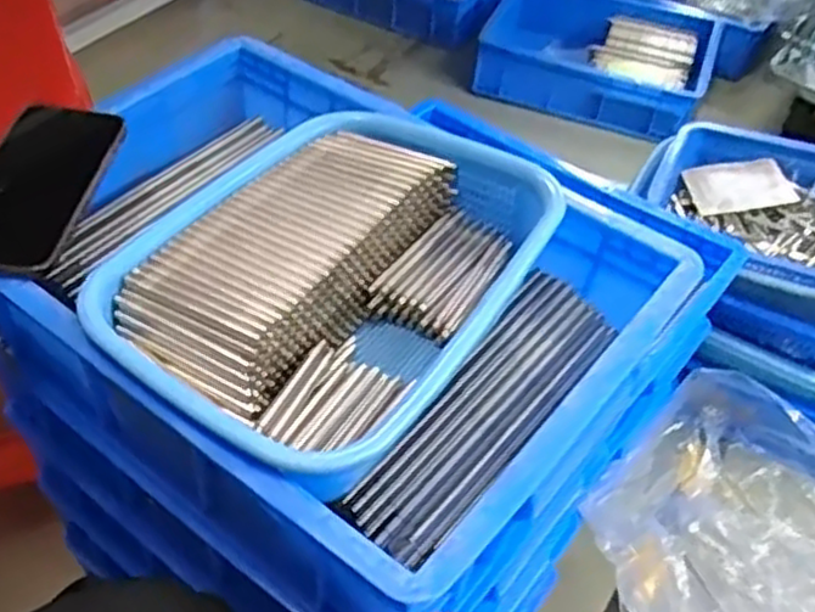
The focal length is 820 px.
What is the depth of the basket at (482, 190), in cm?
51.5
